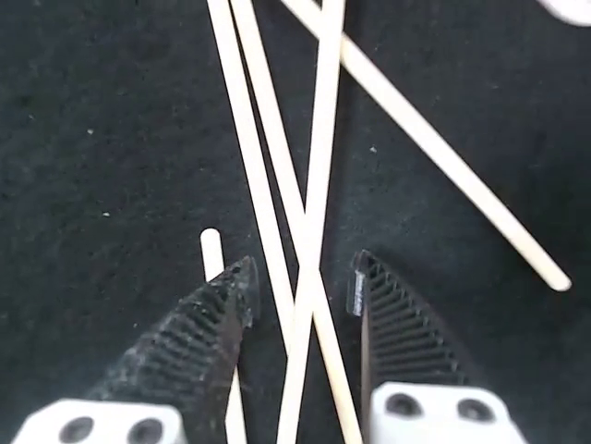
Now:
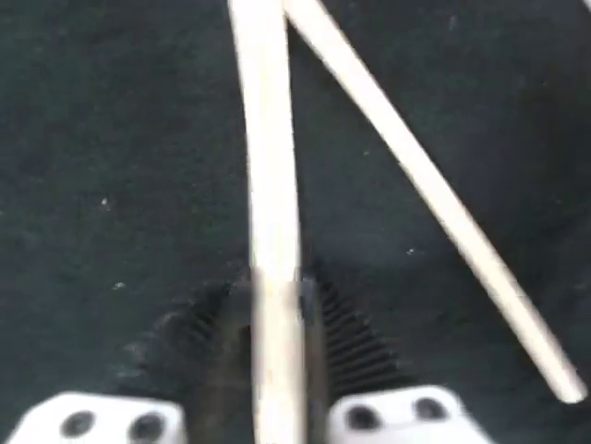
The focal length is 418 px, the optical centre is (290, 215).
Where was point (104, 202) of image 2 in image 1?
[87, 130]
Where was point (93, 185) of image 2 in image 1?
[78, 116]
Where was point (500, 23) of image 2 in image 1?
out of view
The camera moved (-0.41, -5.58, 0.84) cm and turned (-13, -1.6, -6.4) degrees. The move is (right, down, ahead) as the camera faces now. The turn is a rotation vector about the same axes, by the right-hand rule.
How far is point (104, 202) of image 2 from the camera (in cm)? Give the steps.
Match in image 1: (87, 130)
Lens distortion: small
Without the rotation = (87, 130) rotated by (13, 1.6, 6.4) degrees = (102, 3)
Disparity in y = 3 - 202 = -199 px
Pixels from centre = 3 - 215 = -212 px
Depth = (focal length * move down - pixels from centre * move ahead) / disparity = (418 * (-5.58) - (-212) * 0.84) / (-199) = (-2332.44 - (-178.08)) / (-199) = -2154.36 / (-199) = 10.8 cm
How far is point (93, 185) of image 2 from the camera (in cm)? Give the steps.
Match in image 1: (78, 116)
Lens distortion: small
Without the rotation = (78, 116) rotated by (13, 1.6, 6.4) degrees = (93, -15)
Disparity in y = -15 - 185 = -200 px
Pixels from centre = -15 - 215 = -230 px
Depth = (focal length * move down - pixels from centre * move ahead) / disparity = (418 * (-5.58) - (-230) * 0.84) / (-200) = (-2332.44 - (-193.2)) / (-200) = -2139.24 / (-200) = 10.7 cm
